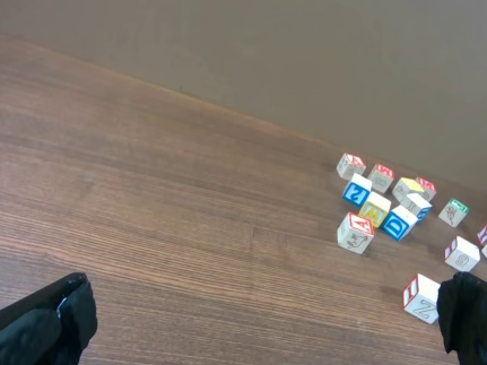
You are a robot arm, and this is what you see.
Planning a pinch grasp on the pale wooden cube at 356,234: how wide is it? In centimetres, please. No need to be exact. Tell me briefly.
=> To grasp the pale wooden cube at 356,234, the gripper must open about 4 centimetres.
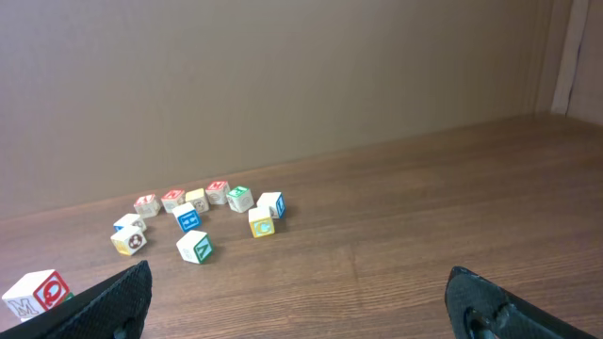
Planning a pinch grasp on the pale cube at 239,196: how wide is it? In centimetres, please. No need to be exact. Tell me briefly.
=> To grasp the pale cube at 239,196, the gripper must open about 4 centimetres.
